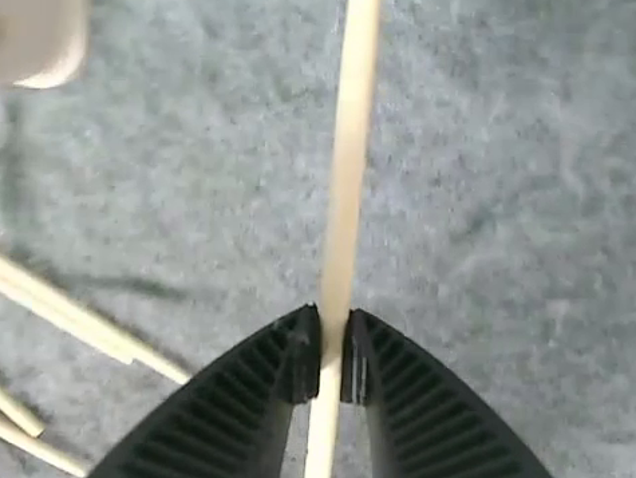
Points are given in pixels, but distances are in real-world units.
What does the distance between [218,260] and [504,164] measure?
114 millimetres

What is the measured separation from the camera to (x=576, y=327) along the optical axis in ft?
0.765

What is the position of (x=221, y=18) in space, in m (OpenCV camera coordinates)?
(-0.032, -0.073, 0.204)

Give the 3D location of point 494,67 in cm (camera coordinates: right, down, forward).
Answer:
(6.0, -5.8, 20.0)

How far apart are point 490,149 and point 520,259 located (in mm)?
45

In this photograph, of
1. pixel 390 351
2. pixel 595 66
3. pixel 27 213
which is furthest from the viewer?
pixel 27 213

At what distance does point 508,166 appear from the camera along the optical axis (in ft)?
0.697

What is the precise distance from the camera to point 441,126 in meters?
0.210

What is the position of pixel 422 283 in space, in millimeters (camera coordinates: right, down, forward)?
(41, 17, 234)

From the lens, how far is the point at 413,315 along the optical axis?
239 millimetres

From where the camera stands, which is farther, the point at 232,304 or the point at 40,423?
the point at 40,423

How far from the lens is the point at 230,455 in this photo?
0.302 feet

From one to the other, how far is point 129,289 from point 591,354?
0.613ft

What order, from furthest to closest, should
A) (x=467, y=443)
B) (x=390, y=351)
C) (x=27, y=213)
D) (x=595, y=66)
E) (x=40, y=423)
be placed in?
1. (x=40, y=423)
2. (x=27, y=213)
3. (x=595, y=66)
4. (x=390, y=351)
5. (x=467, y=443)

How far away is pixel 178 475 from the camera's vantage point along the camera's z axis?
0.289 feet

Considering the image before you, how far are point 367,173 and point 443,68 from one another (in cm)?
4.6

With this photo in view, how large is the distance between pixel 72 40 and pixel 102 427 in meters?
0.163

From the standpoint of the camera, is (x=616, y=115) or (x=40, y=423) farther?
(x=40, y=423)

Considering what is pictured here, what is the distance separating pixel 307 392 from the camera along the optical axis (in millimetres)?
122

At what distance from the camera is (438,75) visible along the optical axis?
20.3cm

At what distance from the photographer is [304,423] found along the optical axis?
26.3cm

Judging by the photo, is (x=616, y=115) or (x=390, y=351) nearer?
(x=390, y=351)

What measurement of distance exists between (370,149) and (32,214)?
0.130 metres
